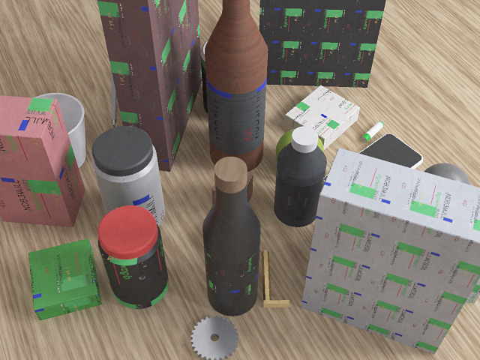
Camera-to-battery at [372, 132] range? (in mm) Use a full sentence. -> Seen from the camera, the battery at [372, 132] lies at a depth of 898 mm.
Camera-to-point [91, 209] range? (in mm) Use a full sentence. -> Seen from the camera, point [91, 209] lies at a depth of 821 mm.
Camera-to-gear at [210, 331] range? (in mm) Use a full sentence. -> Seen from the camera, the gear at [210, 331] lies at a depth of 703 mm.
Camera-to-jar at [133, 256] range? (in mm) Use a full sentence. -> Seen from the camera, the jar at [133, 256] lies at a depth of 642 mm.
Camera-to-box at [393, 250] range? (in mm) Use a full sentence. -> Seen from the camera, the box at [393, 250] lies at a depth of 581 mm.
